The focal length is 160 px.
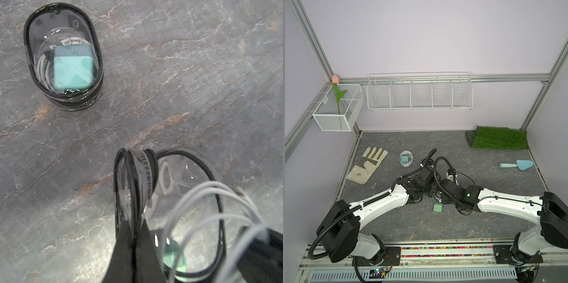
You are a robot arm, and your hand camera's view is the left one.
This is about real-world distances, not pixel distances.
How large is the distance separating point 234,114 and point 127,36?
185mm

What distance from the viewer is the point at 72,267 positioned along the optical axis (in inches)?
6.61

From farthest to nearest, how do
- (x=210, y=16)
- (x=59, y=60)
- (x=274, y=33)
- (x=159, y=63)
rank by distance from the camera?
1. (x=274, y=33)
2. (x=210, y=16)
3. (x=159, y=63)
4. (x=59, y=60)

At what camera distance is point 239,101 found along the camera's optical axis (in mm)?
247

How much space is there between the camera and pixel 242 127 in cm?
24.2

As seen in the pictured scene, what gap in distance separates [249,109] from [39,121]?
0.949 ft

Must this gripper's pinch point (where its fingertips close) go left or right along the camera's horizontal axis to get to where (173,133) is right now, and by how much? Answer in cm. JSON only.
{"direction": "right", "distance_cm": 4.9}

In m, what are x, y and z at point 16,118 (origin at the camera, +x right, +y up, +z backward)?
(-0.146, 0.025, -0.173)

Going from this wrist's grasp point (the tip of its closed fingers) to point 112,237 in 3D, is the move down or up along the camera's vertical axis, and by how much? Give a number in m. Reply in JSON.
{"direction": "down", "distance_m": 0.054}

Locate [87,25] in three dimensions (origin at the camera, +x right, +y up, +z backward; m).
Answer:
(-0.061, 0.122, -0.172)

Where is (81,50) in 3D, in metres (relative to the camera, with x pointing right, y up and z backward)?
(-0.065, 0.092, -0.167)

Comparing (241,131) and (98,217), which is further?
(241,131)

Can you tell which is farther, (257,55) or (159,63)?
(257,55)

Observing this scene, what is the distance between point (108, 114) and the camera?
7.84 inches

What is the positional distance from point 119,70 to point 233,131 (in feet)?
0.583

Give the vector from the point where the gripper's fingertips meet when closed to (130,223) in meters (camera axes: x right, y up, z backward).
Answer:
(0.001, 0.007, 0.008)

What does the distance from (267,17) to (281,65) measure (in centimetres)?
8.3

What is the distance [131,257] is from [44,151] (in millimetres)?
157

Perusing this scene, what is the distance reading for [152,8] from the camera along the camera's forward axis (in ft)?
0.771

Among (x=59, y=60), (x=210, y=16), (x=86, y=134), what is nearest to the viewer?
(x=59, y=60)

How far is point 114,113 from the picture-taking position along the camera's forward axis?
0.201m

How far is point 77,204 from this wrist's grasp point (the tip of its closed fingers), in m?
0.107

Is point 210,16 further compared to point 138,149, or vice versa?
point 210,16

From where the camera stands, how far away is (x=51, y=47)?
167 millimetres

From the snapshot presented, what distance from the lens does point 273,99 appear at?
0.262 m

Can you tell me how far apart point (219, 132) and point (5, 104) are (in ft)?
0.899

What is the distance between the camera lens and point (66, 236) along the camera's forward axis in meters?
0.170
